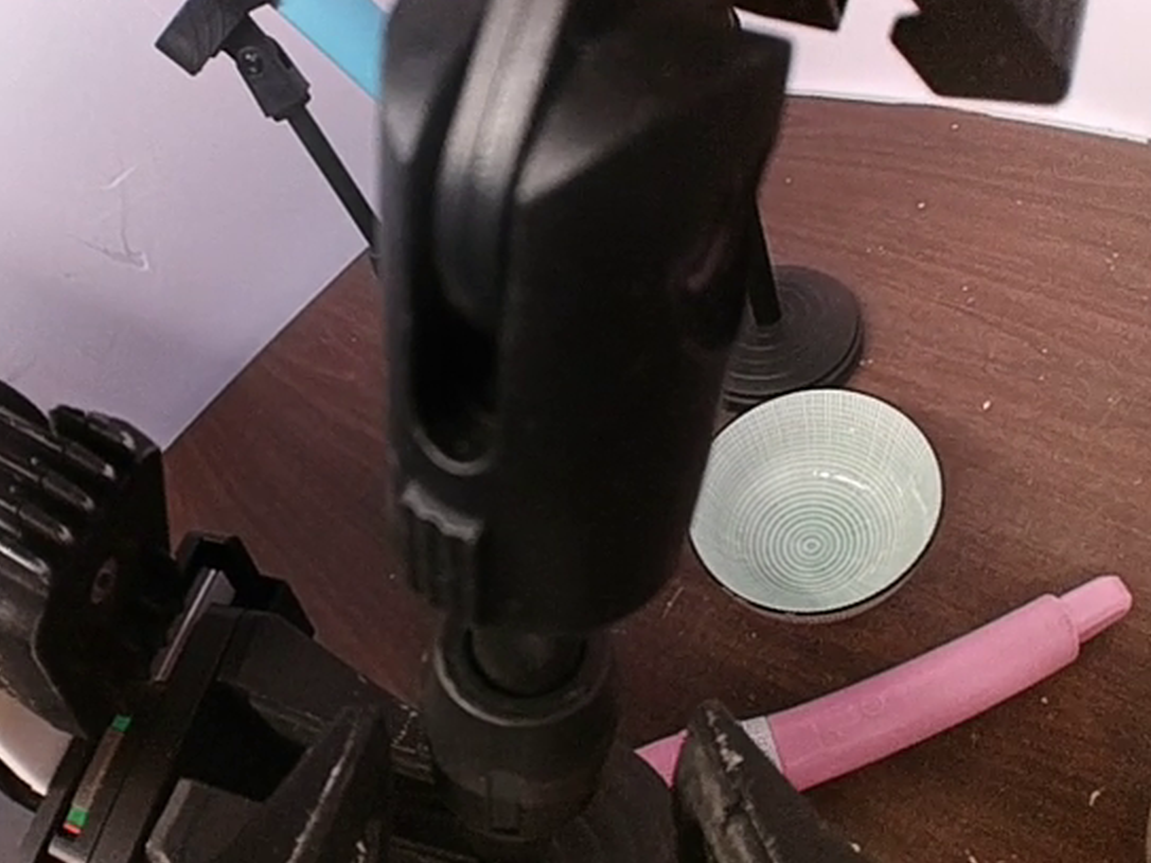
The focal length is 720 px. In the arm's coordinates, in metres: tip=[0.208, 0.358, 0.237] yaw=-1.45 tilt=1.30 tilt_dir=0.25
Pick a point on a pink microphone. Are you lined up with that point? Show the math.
Pink microphone: at (827, 738)
Spot straight below the gripper: (531, 738)
Error right in the image ~ 0.037 m
Error up in the image ~ 0.043 m
Image right, in the arm's axes = (cos(yaw), sin(yaw)) = (cos(-1.45), sin(-1.45)) = (0.121, -0.993)
Image up, in the arm's axes = (-sin(yaw), cos(yaw)) = (0.993, 0.121)
Move = error right * image right + error up * image up = 0.037 * (0.121, -0.993) + 0.043 * (0.993, 0.121) = (0.047, -0.032) m
Target = tip + move = (0.208, 0.358) + (0.047, -0.032) = (0.255, 0.326) m
Distance to move = sqrt(0.047**2 + (-0.032)**2) = 0.057 m
Lined up (within 0.02 m)? 0.057 >= 0.02, so no
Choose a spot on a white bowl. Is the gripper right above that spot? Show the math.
White bowl: at (817, 516)
Spot straight below the gripper: (531, 738)
Error right in the image ~ 0.058 m
Error up in the image ~ 0.151 m
Image right, in the arm's axes = (cos(yaw), sin(yaw)) = (cos(-1.45), sin(-1.45)) = (0.121, -0.993)
Image up, in the arm's axes = (-sin(yaw), cos(yaw)) = (0.993, 0.121)
Move = error right * image right + error up * image up = 0.058 * (0.121, -0.993) + 0.151 * (0.993, 0.121) = (0.157, -0.039) m
Target = tip + move = (0.208, 0.358) + (0.157, -0.039) = (0.365, 0.319) m
Distance to move = sqrt(0.157**2 + (-0.039)**2) = 0.162 m
Lined up (within 0.02 m)? 0.162 >= 0.02, so no
